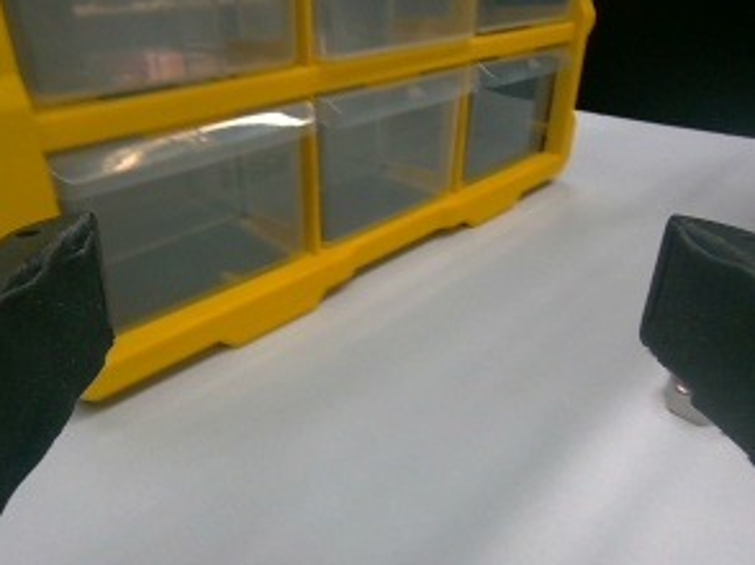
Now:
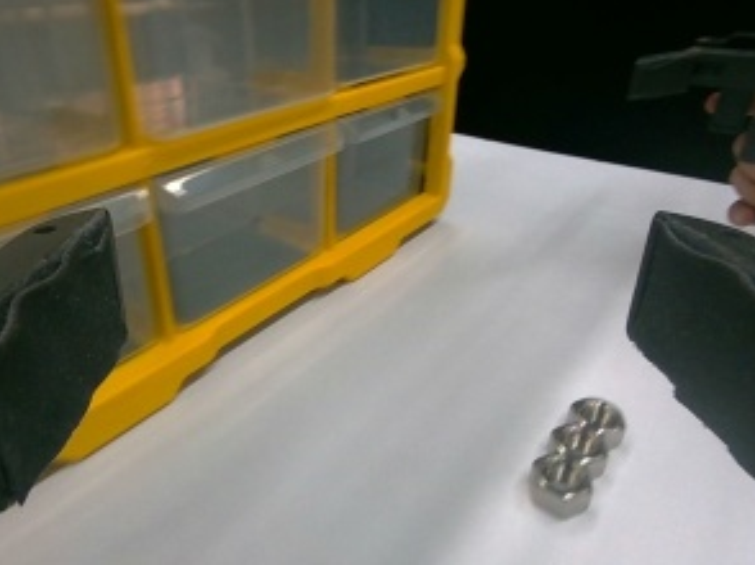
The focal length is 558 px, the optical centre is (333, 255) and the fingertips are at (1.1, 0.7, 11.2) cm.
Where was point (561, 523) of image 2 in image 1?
[698, 429]
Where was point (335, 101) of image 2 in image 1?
[472, 45]
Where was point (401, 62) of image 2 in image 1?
[534, 16]
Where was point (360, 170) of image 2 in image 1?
[488, 121]
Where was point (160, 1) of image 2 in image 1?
out of view
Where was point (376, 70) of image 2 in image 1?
[511, 20]
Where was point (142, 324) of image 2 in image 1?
[291, 236]
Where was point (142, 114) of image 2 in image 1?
[313, 37]
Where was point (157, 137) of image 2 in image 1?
[325, 57]
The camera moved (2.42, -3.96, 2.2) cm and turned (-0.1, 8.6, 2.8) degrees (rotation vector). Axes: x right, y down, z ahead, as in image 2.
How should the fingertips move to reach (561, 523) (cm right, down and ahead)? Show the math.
In image 1: (698, 429)
Lens distortion: small
Corrected for the turn = (698, 429) rotated by (0.1, -8.6, -2.8) degrees = (595, 399)
Shift in y = 399 − 523 = -124 px
Pixels from centre = 399 − 255 = 144 px
Depth = (focal length × move down − pixels from centre × move ahead) ÷ shift = (558 × (-3.96) − 144 × 2.2) ÷ (-124) = (-2209.68 − 316.8) ÷ (-124) = -2526.48 ÷ (-124) = 20.4 cm
Right of the camera = (x − centre x) × depth ÷ focal length = (561 − 333) × 20.4 ÷ 558 = 8.3 cm
Down from the camera = (y − centre y) × depth ÷ focal length = (523 − 255) × 20.4 ÷ 558 = 9.8 cm
Offset = (right, down, depth) − fingertips = (8.3, 9.8, 20.4) − (1.1, 0.7, 11.2) = (7.2, 9.1, 9.2) cm
Between the fingers? no
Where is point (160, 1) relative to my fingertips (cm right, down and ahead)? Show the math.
In image 1: out of view, so can't triangulate
Depth by eye ≈ 20.5 cm
Right of the camera = (x − centre x) × depth ÷ focal length = (160 − 333) × 20.5 ÷ 558 = -6.4 cm
Down from the camera = (y − centre y) × depth ÷ focal length = (1 − 255) × 20.5 ÷ 558 = -9.3 cm
Offset = (right, down, depth) − fingertips = (-6.4, -9.3, 20.5) − (1.1, 0.7, 11.2) = (-7.5, -10.0, 9.3) cm
Between the fingers? no
